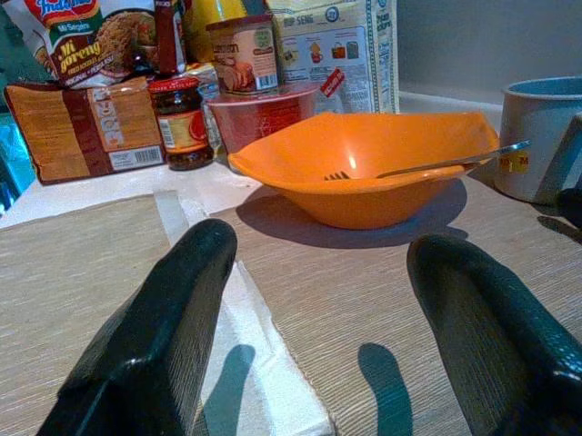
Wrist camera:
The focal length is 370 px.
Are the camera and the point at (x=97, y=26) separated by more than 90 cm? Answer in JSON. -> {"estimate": false}
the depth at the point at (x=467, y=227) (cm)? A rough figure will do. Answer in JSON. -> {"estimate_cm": 26}
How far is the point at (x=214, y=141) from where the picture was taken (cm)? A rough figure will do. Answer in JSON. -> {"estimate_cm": 47}
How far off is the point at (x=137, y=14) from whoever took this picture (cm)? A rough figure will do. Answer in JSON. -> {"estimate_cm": 42}
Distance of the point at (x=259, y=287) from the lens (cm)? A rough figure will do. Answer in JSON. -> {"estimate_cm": 23}
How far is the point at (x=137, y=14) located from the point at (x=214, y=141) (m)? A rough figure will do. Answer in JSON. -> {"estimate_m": 0.16}
